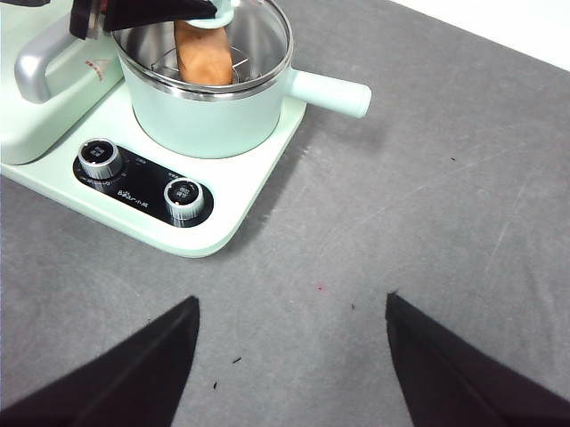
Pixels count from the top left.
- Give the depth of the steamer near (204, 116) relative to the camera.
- Approximately 344 millimeters
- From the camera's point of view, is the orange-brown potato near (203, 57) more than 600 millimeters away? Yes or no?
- No
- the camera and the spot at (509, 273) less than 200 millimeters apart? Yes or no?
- No
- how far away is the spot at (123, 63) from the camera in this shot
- Approximately 342 millimeters
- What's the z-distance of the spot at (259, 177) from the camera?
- Approximately 398 millimeters
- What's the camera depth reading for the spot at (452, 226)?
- Approximately 471 millimeters
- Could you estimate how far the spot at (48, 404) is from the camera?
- Approximately 69 millimeters
